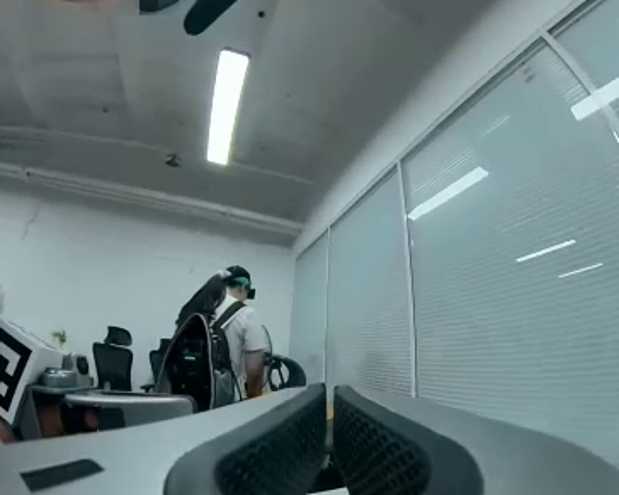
(1) Compute the depth of the point at (465, 56) in camera coordinates. Reply in plain English.
Solution: In camera coordinates, the point at (465, 56) has a depth of 123 cm.
(2) From the camera's viewpoint, is the point at (383, 63) closer in than the point at (162, 85)?
Solution: Yes
(3) Can you tell me which is farther away, the point at (286, 296) or the point at (436, 383)? Reply in plain English.
Solution: As for the point at (286, 296) and the point at (436, 383), the farther away is the point at (286, 296).
(4) I want to know how far the point at (111, 179) is from the camera. Reply in plain English.
Solution: From where the picture was taken, the point at (111, 179) is about 342 cm away.
(5) How much is the distance from the point at (162, 85) to the point at (436, 383)? Reply in plain English.
Solution: The distance from the point at (162, 85) to the point at (436, 383) is 395 cm.
(6) Find the distance between the point at (286, 296) and the point at (133, 335). Reply in plain English.
Solution: Going straight from the point at (286, 296) to the point at (133, 335) covers 215 cm.
(7) Tell me how far into the scene the point at (133, 335) sits, measured from the camera. Reply in plain English.
Solution: In camera coordinates, the point at (133, 335) has a depth of 290 cm.
